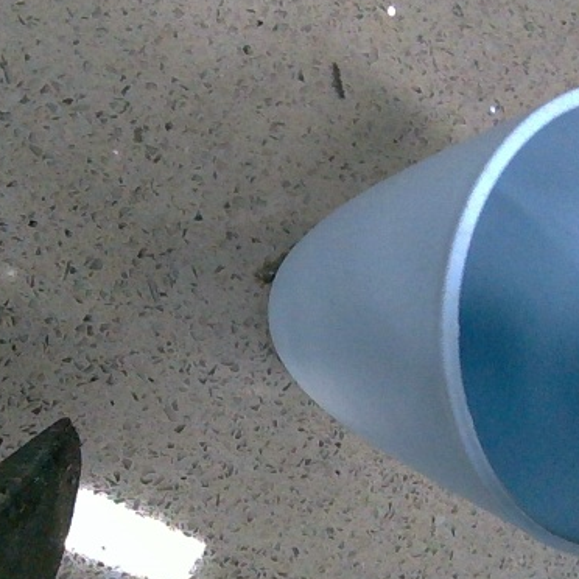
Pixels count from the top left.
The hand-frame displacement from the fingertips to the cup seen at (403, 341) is 0.9 centimeters right, 1.8 centimeters up and 0.3 centimeters forward.
